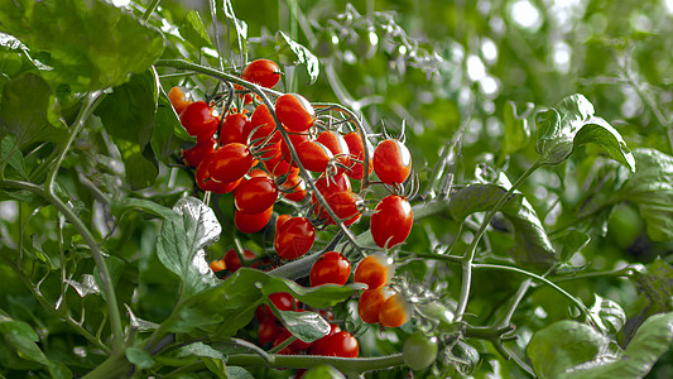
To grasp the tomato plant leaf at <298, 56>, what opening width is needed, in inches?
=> 0.6
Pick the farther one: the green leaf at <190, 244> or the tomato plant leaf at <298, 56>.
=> tomato plant leaf
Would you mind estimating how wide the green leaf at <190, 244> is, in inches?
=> 1.4
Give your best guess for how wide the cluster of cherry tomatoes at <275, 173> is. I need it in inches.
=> 5.5
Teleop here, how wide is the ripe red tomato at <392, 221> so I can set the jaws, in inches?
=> 1.0
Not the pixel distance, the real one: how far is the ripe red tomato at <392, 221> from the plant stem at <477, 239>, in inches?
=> 3.0
